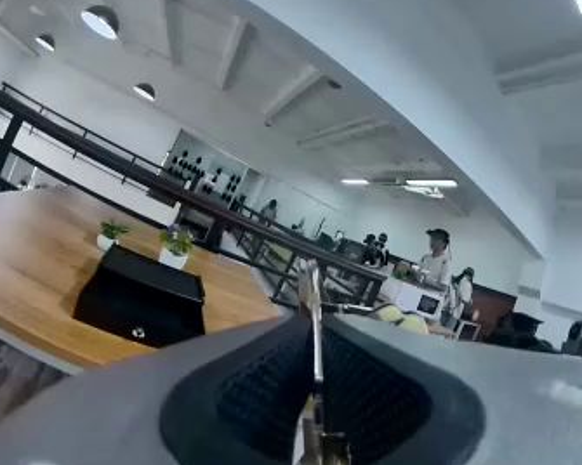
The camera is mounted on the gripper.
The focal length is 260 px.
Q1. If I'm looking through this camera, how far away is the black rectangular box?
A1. Close to 0.54 meters.

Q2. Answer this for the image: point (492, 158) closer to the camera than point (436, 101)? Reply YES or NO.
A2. NO

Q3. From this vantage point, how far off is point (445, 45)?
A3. Looks like 1.77 meters.

